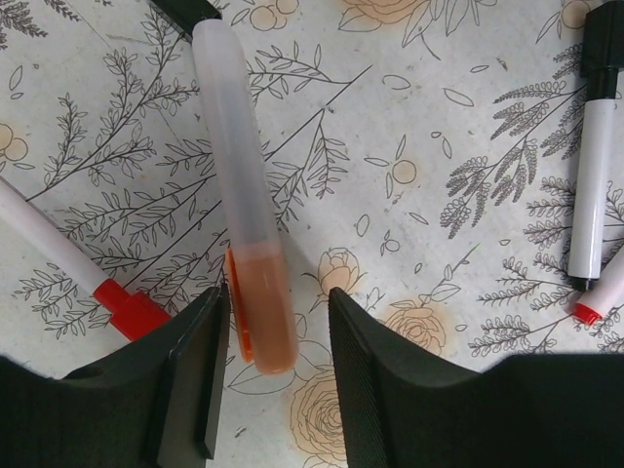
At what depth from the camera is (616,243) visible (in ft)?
0.572

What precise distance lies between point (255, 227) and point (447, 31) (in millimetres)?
104

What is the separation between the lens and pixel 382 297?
0.164 metres

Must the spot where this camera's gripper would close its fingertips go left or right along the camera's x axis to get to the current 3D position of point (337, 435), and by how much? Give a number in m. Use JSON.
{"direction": "right", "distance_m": 0.023}

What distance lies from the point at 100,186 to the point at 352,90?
0.100 meters

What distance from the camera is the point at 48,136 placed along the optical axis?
14.5cm

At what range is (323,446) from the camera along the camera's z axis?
0.540 feet

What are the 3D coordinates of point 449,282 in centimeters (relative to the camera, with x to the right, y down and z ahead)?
(5.3, 1.9, 16.7)

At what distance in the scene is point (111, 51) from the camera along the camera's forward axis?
14.7 cm

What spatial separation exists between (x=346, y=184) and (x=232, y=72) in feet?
0.187

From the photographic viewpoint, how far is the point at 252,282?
141 mm

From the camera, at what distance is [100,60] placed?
0.480ft

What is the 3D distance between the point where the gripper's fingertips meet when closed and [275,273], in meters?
0.010

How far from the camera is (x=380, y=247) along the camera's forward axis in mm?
163

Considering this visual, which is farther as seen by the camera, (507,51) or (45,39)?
(507,51)

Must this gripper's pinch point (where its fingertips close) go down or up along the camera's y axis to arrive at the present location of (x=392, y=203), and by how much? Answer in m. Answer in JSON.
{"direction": "up", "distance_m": 0.032}

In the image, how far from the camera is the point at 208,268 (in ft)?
0.509

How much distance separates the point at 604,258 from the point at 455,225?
0.063m

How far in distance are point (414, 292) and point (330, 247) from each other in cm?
3.8

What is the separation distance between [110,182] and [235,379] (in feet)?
0.287

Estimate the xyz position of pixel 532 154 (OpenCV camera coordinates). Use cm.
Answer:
(8.5, -3.1, 16.8)

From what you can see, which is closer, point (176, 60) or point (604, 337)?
point (176, 60)

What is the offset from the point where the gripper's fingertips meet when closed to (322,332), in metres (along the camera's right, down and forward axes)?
(0.016, 0.018, 0.013)

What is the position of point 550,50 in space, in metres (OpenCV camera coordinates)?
(0.091, -0.070, 0.167)
